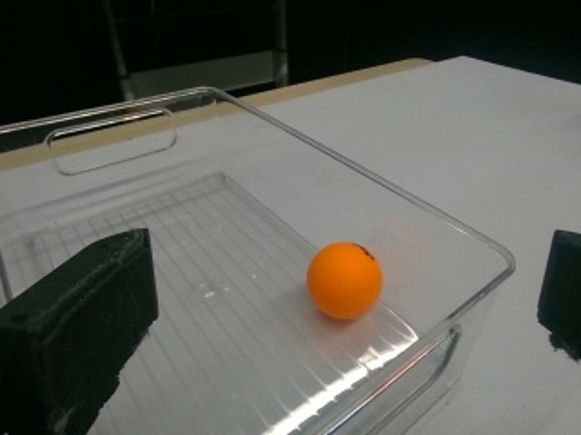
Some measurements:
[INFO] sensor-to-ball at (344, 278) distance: 7.9 inches
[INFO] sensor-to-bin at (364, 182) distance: 8.1 inches
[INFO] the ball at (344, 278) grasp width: 1.5 inches
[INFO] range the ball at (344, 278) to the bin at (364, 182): 2.0 inches
